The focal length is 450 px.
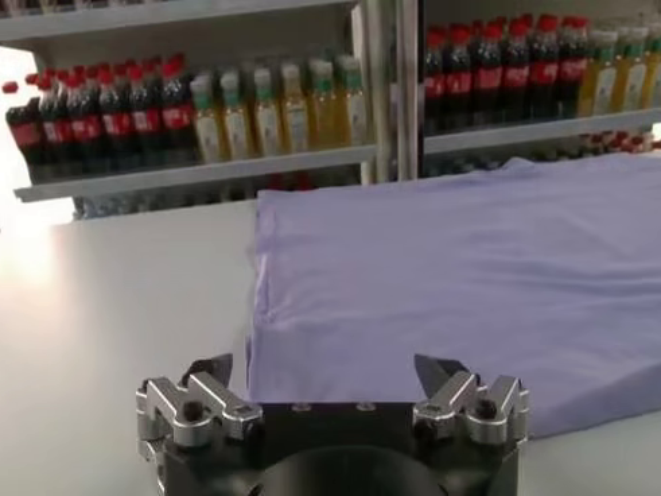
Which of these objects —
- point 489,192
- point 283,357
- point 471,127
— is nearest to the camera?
point 283,357

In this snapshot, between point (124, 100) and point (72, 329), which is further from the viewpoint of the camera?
point (124, 100)

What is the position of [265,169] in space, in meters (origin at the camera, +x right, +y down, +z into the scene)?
(-0.160, -0.193, 1.087)

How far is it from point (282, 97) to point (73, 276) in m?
0.770

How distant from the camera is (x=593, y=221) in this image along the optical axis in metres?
0.458

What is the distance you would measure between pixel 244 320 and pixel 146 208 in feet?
3.355

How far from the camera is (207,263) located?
0.431 m

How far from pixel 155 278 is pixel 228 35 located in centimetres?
109.4

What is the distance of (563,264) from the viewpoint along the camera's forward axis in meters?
0.388

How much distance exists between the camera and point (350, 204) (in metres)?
0.542

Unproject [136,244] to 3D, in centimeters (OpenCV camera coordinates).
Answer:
(-21.7, -0.4, 48.1)

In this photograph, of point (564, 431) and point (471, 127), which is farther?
point (471, 127)

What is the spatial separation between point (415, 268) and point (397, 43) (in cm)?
69.9

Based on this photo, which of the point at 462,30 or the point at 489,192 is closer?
the point at 489,192

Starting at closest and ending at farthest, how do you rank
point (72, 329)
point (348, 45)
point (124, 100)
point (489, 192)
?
1. point (72, 329)
2. point (489, 192)
3. point (124, 100)
4. point (348, 45)

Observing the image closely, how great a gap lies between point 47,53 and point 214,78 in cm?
57.0

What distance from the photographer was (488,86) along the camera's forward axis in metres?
1.116

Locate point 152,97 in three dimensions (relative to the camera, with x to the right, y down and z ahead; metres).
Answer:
(-0.416, -0.350, 1.012)

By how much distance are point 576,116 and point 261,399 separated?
1.222 meters

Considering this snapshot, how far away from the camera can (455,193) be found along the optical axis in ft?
1.806

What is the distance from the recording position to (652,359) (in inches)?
10.97

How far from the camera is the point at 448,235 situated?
0.452 metres

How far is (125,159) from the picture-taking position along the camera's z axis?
1052mm
